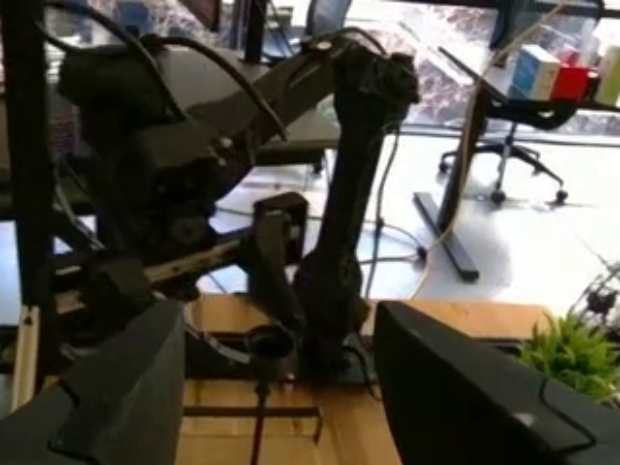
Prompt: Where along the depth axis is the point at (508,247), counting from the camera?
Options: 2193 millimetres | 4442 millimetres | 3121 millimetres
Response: 3121 millimetres

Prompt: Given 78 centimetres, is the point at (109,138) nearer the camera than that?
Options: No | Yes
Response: Yes

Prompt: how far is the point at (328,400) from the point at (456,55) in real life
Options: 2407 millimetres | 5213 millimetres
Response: 2407 millimetres

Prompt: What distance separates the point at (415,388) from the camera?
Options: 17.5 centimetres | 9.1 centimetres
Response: 9.1 centimetres

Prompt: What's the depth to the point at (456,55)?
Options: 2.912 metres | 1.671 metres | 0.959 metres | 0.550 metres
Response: 2.912 metres

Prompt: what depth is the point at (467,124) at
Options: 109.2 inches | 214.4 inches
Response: 109.2 inches

